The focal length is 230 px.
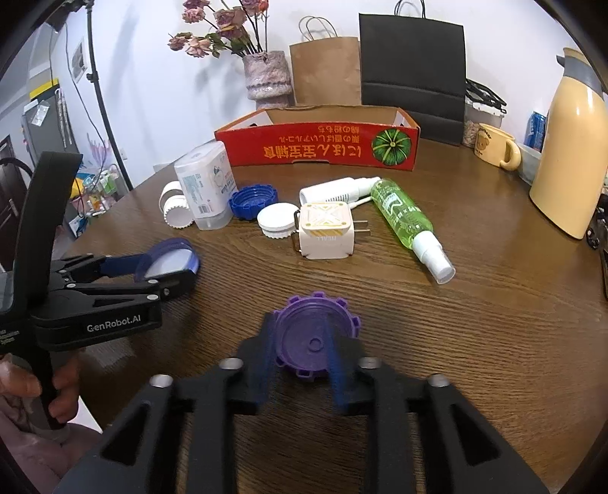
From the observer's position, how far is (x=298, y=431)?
101 millimetres

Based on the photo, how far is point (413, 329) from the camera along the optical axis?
137 mm

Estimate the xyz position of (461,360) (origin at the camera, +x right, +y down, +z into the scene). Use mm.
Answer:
(103, 66, 114)

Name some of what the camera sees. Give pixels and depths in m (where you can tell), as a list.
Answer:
- red cardboard box (319,146): 0.316 m
- green spray bottle (409,224): 0.175 m
- bench (493,342)
- purple toothed cap (313,338): 0.123 m

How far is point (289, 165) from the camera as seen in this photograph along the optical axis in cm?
34.7

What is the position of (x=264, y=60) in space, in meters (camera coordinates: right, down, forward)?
(-0.095, -0.517, 0.442)

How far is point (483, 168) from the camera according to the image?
0.321 metres

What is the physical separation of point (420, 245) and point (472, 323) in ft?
0.240

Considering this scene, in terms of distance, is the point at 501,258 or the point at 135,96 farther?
the point at 135,96

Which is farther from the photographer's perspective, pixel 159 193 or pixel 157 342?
pixel 159 193

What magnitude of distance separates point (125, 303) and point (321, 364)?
11.1 centimetres

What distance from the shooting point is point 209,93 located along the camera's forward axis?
26.65 inches

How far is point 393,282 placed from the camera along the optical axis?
6.57 inches

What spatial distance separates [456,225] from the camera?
0.207 metres

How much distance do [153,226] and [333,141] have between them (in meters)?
0.280

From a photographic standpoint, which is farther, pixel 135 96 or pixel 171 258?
pixel 135 96

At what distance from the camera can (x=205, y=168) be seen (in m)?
0.195

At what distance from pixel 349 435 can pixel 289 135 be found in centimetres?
35.3
